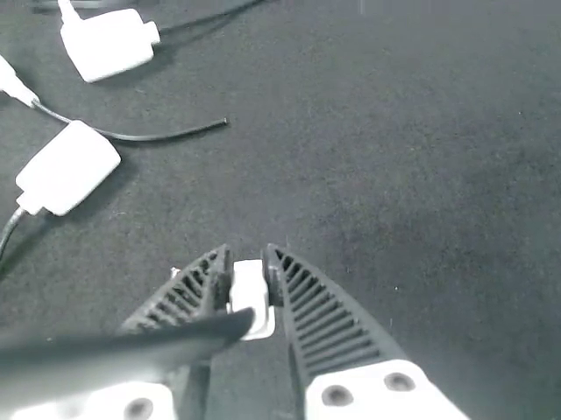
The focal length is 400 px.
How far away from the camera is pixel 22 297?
211 mm

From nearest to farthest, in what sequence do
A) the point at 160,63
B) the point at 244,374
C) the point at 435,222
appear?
1. the point at 244,374
2. the point at 435,222
3. the point at 160,63

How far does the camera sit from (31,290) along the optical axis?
212 mm

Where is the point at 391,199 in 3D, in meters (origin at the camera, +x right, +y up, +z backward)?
(0.063, 0.003, -0.217)

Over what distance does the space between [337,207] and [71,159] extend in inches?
5.81

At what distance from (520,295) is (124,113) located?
0.243m

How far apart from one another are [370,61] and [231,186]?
0.395 feet

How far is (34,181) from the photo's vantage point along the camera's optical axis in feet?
0.705

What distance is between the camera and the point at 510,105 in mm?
234

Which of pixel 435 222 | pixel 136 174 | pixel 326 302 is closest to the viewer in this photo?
pixel 326 302

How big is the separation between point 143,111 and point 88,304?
0.120 metres

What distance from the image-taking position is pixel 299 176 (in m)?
0.226

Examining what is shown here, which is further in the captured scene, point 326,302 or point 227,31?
point 227,31

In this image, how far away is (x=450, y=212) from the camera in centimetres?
21.2

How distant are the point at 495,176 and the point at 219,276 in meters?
0.173

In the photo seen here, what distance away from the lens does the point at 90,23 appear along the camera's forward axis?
0.247 metres

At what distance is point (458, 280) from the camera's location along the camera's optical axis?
0.198 m

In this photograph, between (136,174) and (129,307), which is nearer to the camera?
(129,307)

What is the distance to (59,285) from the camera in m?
0.212

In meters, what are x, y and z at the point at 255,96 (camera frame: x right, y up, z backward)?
(-0.012, 0.068, -0.250)

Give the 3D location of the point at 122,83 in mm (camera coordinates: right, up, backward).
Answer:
(-100, 79, -261)

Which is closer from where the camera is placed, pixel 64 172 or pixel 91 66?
pixel 64 172

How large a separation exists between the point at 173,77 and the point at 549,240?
0.236m
